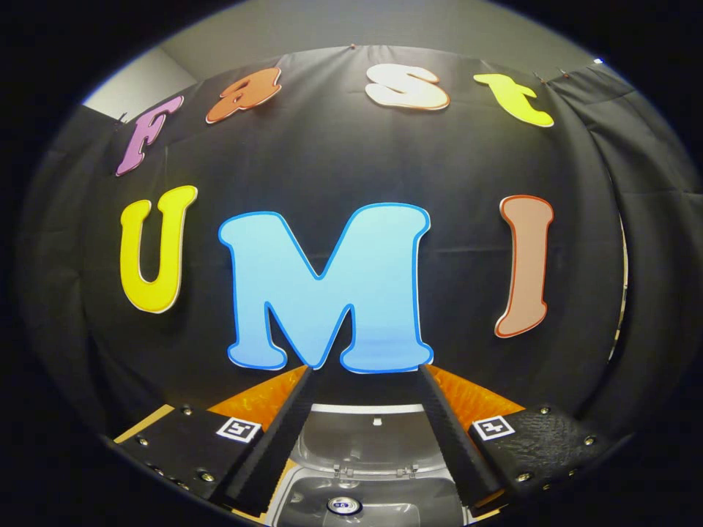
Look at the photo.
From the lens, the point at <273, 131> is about 36 cm away.
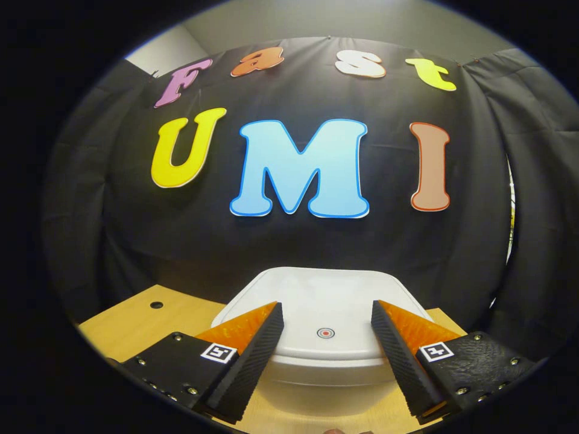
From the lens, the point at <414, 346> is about 6 cm away.
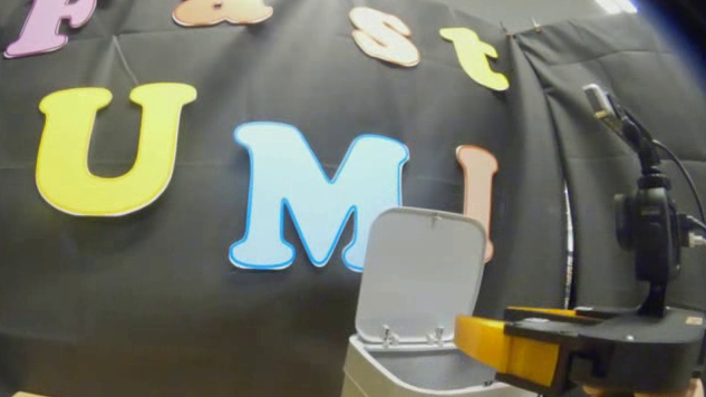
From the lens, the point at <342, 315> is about 73 cm away.
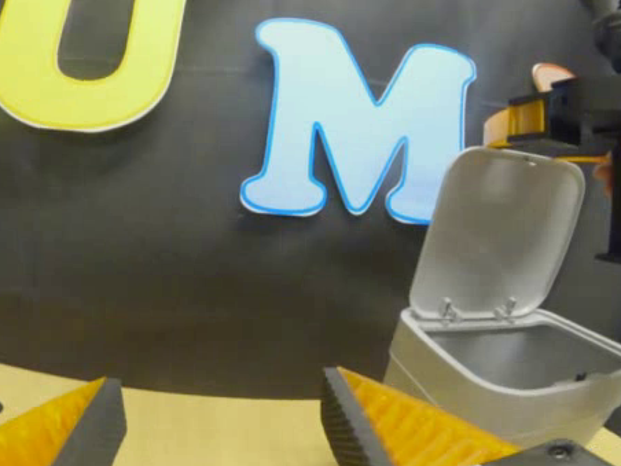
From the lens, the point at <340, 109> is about 66 cm away.
